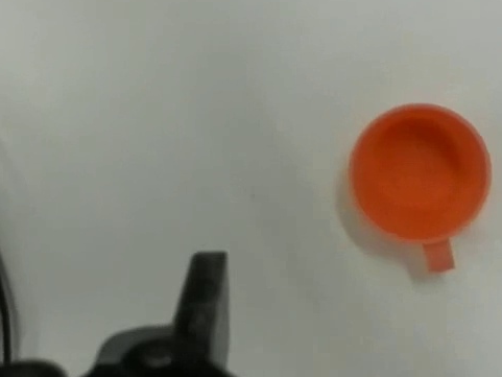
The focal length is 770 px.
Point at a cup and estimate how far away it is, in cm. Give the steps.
Location: (421, 173)
Opposite edges: (388, 238), (450, 109)
Span in pixels = sqrt((450 - 388)^2 + (238 - 109)^2) = 143 px
True span: about 6.2 cm
Depth = focal length * true span / span in pixels = 770 * 6.2 / 143 = 33.4 cm
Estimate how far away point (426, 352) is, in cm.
36.6
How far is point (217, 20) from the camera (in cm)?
34.7
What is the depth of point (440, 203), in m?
0.341
